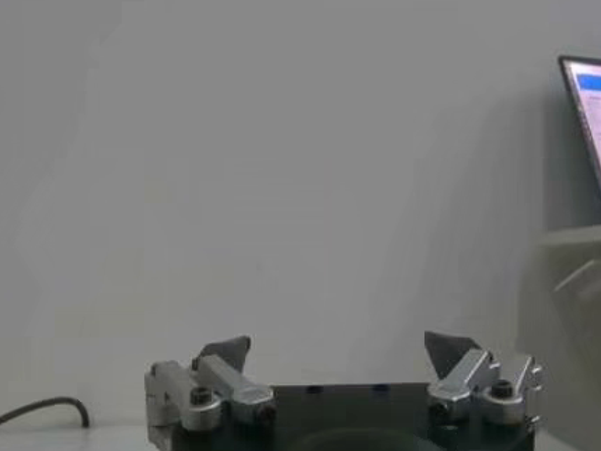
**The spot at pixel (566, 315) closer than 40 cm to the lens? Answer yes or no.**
No

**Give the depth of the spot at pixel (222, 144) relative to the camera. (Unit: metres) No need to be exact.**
Roughly 0.58 m from the viewpoint.

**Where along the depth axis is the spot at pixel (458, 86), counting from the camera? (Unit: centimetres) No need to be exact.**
Estimated at 63 cm.

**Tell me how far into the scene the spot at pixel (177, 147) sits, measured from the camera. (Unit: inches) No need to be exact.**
Around 23 in.

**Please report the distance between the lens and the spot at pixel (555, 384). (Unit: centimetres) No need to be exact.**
Estimated at 60 cm.

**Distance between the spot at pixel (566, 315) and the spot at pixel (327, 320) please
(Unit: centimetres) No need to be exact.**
34 cm or so.

